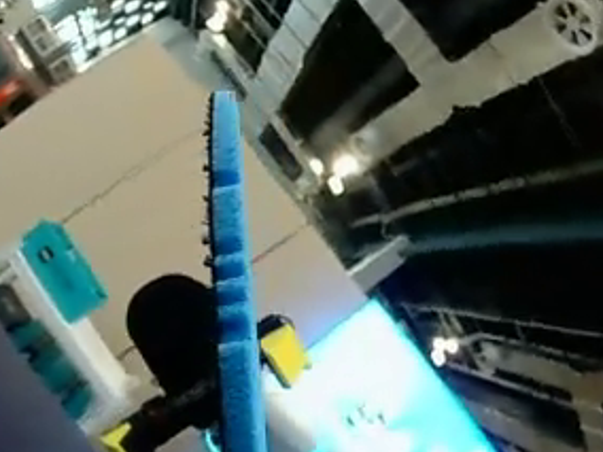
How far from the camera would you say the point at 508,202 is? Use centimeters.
It's 471.6 cm away.
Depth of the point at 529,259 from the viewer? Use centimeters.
The point at 529,259 sits about 476.3 cm away.
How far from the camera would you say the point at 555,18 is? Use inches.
Depth: 115.1 in.
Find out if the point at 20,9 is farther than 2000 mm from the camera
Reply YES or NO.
YES
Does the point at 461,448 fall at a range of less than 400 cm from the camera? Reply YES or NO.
YES
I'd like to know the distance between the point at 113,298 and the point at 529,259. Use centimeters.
Looks like 447.9 cm.
